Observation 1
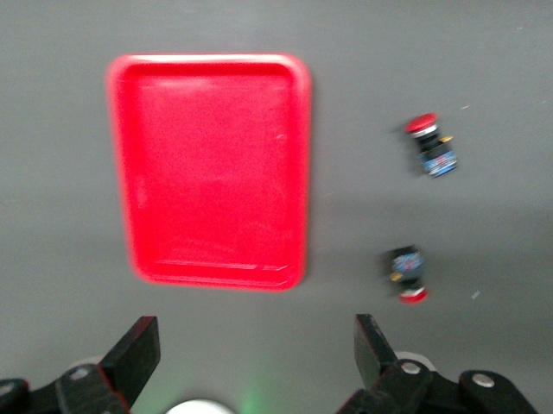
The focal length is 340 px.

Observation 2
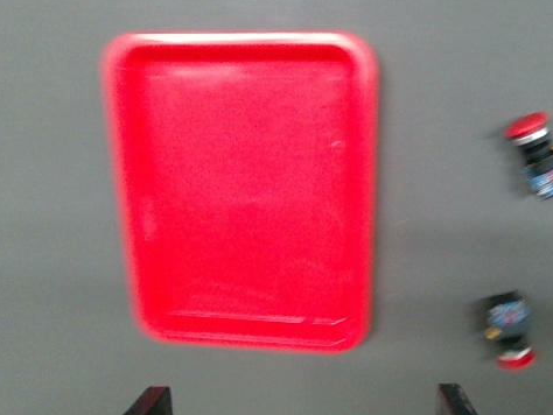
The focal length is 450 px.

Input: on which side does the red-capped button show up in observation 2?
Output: Right
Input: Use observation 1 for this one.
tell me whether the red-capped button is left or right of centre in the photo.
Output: Right
